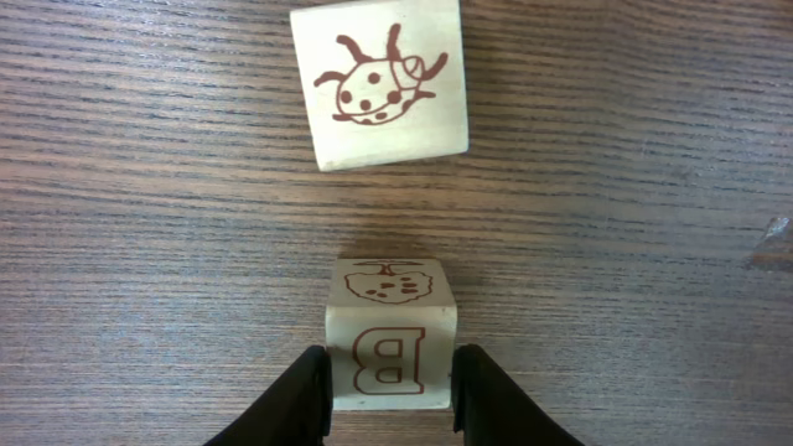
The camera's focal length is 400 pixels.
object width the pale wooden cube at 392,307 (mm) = 30
